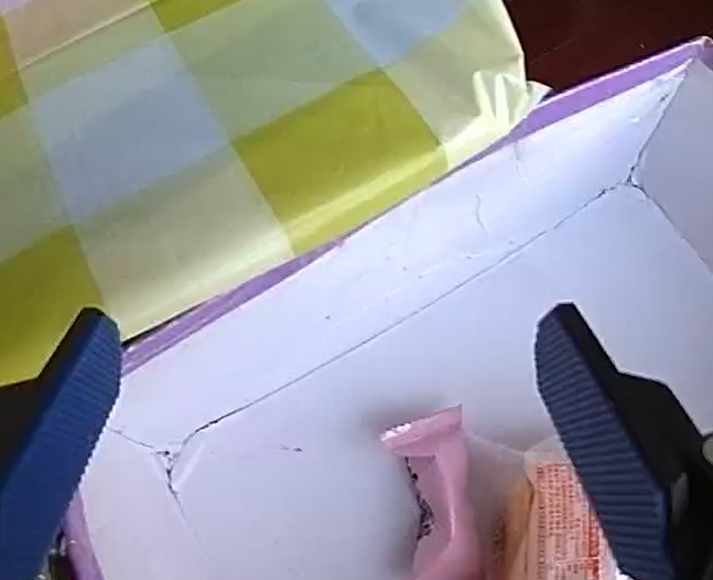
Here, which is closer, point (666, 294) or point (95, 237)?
point (95, 237)

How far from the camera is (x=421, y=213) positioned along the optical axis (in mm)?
254

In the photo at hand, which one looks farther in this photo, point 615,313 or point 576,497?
point 615,313

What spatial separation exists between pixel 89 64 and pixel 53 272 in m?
0.082

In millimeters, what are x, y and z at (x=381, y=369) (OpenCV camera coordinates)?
(12, 38, 322)

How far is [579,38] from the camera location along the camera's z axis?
0.989 meters

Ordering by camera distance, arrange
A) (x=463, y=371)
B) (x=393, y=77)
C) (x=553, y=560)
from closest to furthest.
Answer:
(x=393, y=77) → (x=553, y=560) → (x=463, y=371)

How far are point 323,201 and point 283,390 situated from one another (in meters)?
0.141

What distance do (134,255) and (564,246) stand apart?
22.8 centimetres

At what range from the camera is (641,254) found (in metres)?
0.339

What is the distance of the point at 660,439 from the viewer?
8.1 centimetres

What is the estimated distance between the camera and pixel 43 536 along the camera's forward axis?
8.0cm

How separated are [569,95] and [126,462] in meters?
0.224

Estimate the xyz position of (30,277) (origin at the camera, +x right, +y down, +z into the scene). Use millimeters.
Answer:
(-100, 0, 193)

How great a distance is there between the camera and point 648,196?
34.9cm

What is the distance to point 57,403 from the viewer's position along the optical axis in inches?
3.54

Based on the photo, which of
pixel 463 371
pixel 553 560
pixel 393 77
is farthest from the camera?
pixel 463 371

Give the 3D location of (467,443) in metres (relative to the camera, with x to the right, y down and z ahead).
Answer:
(0.048, 0.068, 0.290)

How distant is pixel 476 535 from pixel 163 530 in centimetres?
12.8

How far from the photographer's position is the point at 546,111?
0.240 m

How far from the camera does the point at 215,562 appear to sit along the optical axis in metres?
0.289

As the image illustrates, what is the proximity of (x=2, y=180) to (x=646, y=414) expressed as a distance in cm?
20.6

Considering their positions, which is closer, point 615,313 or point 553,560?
point 553,560
